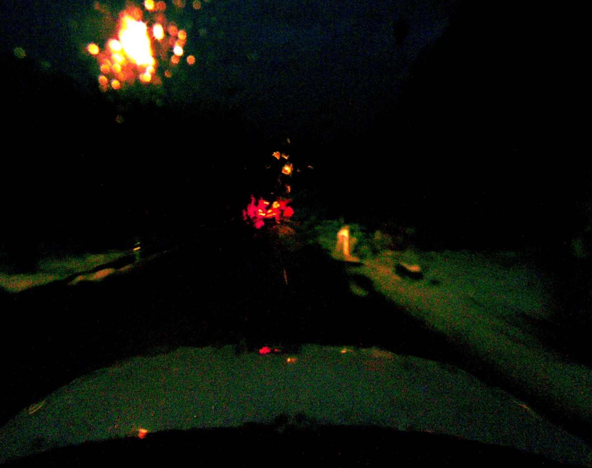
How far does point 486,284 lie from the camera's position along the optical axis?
6800mm

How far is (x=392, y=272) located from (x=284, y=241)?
8.77 m

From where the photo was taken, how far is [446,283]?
23.3 feet

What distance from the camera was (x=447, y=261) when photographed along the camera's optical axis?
377 inches

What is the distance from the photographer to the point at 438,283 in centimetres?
729

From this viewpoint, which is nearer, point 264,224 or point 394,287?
point 394,287

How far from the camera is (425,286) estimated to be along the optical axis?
7058mm

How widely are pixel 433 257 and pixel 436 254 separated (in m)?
0.14

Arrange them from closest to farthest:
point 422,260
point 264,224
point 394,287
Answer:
point 394,287 → point 422,260 → point 264,224

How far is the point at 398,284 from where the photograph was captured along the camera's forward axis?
287 inches

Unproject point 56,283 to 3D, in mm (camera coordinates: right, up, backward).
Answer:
(-6888, -1402, -9913)

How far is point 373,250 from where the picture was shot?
14.0 meters

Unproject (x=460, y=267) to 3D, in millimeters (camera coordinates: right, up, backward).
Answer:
(3814, -741, -8757)

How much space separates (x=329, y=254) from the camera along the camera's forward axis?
12.3 meters

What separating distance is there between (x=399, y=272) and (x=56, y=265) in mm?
11146

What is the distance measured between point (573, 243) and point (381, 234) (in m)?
9.20

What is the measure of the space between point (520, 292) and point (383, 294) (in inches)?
82.4

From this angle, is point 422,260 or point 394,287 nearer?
point 394,287

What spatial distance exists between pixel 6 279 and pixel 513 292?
40.3 feet

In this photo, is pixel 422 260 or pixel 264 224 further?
pixel 264 224

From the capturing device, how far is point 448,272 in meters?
8.15

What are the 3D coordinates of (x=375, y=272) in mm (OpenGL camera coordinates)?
(1848, -869, -8643)

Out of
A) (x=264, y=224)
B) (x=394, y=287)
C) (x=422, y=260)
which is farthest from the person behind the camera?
(x=264, y=224)
